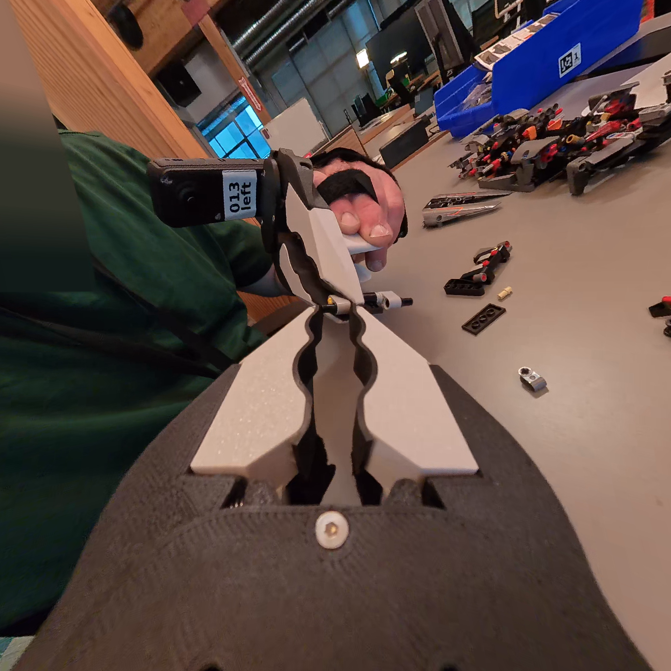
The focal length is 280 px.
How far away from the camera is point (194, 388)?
28.6 centimetres

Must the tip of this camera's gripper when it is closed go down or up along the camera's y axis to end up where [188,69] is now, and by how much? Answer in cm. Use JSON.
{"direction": "up", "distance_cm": 442.3}

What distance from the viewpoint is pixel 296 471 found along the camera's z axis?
7.6 cm

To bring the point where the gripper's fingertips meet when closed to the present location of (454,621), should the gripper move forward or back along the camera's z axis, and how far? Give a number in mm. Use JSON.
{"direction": "back", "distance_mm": 113}

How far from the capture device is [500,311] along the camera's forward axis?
22.9cm

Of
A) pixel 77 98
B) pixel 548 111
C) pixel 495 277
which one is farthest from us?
pixel 77 98

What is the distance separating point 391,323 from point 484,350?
10.7 cm

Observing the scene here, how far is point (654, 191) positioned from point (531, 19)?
1048mm

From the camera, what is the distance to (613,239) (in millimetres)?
221

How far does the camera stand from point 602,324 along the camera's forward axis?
0.588ft

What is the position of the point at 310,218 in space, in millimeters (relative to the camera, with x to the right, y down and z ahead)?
(-15, -69, 166)

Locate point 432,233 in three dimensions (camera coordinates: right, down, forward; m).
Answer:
(0.138, -0.145, 0.399)

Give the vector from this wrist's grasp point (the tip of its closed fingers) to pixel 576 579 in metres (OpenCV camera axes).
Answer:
(0.040, 0.056, -0.105)

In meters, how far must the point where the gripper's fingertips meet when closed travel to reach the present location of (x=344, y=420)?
0.127

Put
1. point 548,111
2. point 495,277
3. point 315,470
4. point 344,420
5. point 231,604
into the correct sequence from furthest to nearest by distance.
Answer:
1. point 548,111
2. point 495,277
3. point 344,420
4. point 315,470
5. point 231,604

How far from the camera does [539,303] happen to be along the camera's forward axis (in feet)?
0.713

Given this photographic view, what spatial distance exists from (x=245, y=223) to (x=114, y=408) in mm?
319

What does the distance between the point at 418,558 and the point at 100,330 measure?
1.023ft

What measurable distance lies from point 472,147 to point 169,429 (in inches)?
20.52

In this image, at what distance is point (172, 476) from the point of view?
6.1cm

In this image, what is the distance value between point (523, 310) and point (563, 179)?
0.209 m

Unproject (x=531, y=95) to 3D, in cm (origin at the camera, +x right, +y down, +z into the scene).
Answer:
(36.0, -44.1, 51.7)

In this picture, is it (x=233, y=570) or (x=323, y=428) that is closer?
(x=233, y=570)

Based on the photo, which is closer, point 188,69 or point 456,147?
point 456,147

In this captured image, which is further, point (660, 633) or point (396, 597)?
point (660, 633)

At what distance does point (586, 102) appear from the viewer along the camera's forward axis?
1.372 feet

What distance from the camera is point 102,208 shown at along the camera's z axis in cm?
27.9
